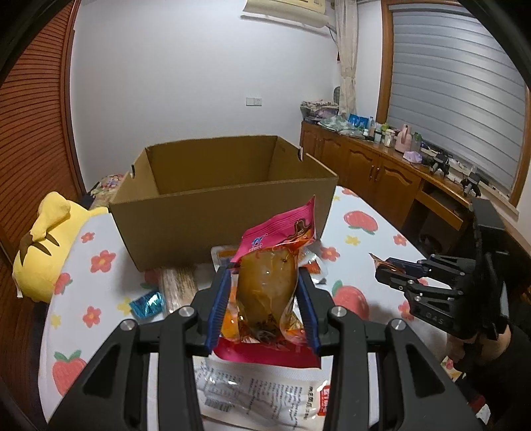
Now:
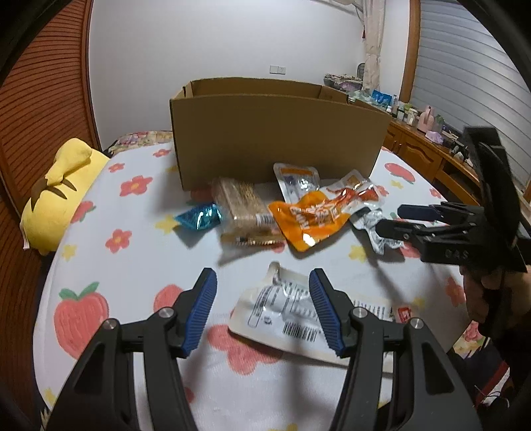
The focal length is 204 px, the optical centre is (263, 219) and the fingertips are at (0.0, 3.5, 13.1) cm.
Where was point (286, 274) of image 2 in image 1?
[209, 361]
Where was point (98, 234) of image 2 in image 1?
[76, 308]
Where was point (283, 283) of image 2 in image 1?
[206, 370]
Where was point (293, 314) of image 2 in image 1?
[212, 392]
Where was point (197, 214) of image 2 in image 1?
[146, 303]
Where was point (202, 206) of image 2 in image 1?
[150, 293]
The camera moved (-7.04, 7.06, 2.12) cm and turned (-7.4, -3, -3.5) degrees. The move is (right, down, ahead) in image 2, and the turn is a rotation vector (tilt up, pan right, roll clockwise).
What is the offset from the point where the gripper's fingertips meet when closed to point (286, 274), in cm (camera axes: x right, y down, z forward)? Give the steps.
Same point in image 1: (209, 361)
Lens distortion: too large to triangulate
Depth by eye ≈ 15.6 cm
Right of the camera = (x - centre x) × depth / focal length = (286 - 263) × 15.6 / 204 = 1.8 cm
Down from the camera = (y - centre y) × depth / focal length = (274 - 219) × 15.6 / 204 = 4.2 cm
From the fingertips = (right, down, depth) - fingertips = (1.8, 4.2, 15.6) - (0.0, 3.5, 13.1) = (1.8, 0.7, 2.5) cm
Would closing now pinch that exact spot? no
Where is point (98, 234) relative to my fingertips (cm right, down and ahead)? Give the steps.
Same point in image 1: (76, 308)
Lens distortion: too large to triangulate
Depth by eye ≈ 18.5 cm
Right of the camera ≈ -19.8 cm
Down from the camera ≈ 1.8 cm
From the fingertips = (right, down, depth) - fingertips = (-19.8, 1.8, 18.5) - (0.0, 3.5, 13.1) = (-19.8, -1.7, 5.4) cm
Would closing now pinch that exact spot? no
